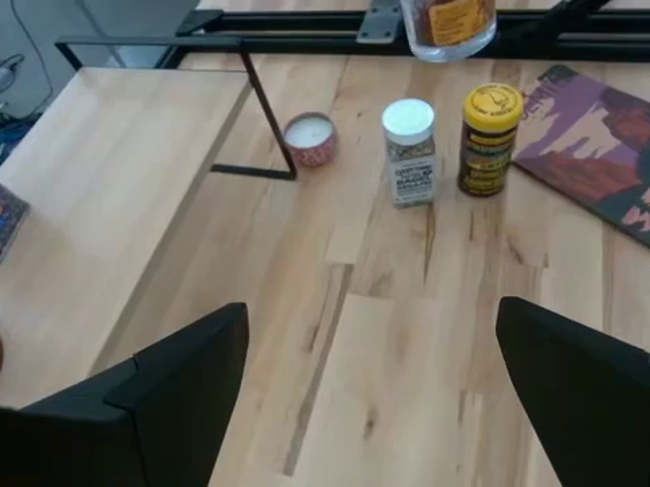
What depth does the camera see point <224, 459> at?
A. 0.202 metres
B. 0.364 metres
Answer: B
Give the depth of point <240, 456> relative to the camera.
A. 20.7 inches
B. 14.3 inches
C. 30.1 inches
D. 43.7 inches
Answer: B
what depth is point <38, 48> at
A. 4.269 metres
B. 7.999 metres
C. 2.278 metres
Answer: C
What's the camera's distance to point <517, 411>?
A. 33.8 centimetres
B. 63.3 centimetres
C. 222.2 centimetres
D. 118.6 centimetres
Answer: A
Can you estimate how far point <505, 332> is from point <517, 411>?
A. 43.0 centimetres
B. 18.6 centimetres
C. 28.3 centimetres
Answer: C
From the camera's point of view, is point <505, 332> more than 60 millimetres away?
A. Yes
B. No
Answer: A
